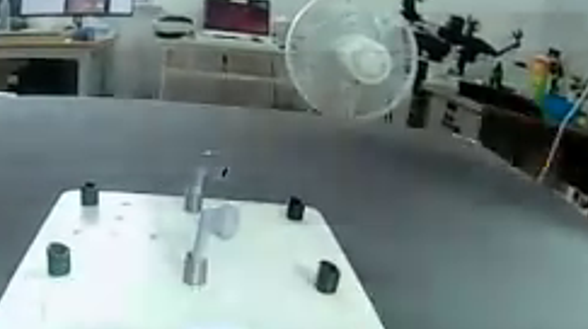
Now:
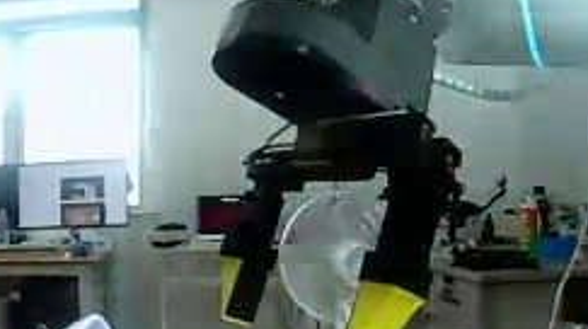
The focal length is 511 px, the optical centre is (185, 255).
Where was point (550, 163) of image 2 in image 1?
[569, 31]
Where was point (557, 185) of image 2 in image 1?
[572, 55]
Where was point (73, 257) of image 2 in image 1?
[74, 42]
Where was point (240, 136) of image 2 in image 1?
out of view
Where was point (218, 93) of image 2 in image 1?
out of view
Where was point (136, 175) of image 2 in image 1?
out of view
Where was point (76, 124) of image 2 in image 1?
out of view
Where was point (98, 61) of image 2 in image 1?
out of view
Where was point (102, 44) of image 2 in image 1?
out of view
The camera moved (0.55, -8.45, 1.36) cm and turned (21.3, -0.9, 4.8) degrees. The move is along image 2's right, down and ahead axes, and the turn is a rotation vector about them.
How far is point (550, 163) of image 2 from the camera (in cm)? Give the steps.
Match in image 1: (569, 31)
Lens distortion: too large to triangulate
Depth ≈ 256.8 cm
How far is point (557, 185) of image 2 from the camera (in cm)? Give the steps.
Match in image 1: (572, 55)
Lens distortion: too large to triangulate
Depth ≈ 256.5 cm
